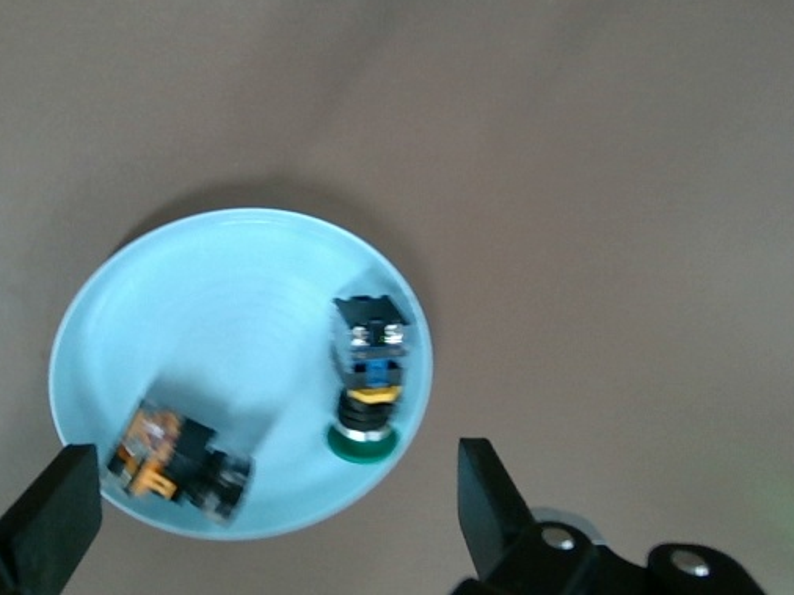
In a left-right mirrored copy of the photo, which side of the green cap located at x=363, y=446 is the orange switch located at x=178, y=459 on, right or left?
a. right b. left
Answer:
a. right
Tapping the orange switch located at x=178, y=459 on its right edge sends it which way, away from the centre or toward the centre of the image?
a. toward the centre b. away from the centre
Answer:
b. away from the centre
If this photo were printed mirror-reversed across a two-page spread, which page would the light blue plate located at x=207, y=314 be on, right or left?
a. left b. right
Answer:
b. right
